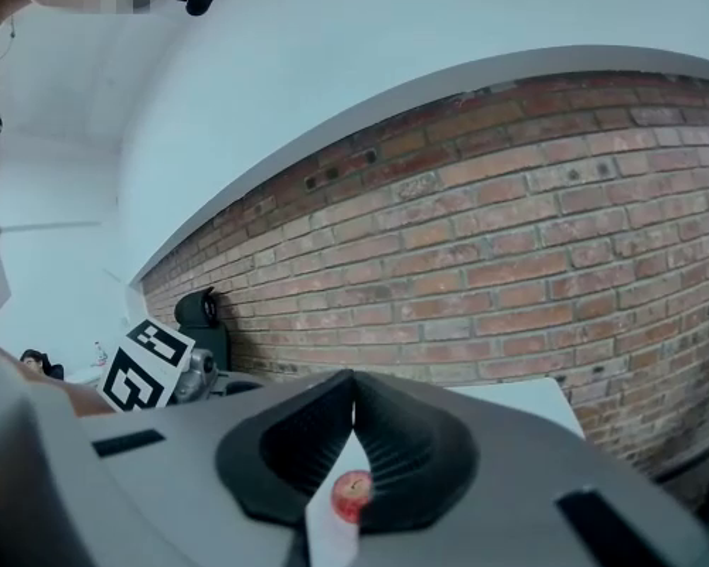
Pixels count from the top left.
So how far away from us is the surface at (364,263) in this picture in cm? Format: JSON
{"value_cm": 54.0}
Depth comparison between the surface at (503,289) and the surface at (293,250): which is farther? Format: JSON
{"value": "surface at (293,250)"}
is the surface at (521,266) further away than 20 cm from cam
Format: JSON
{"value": true}
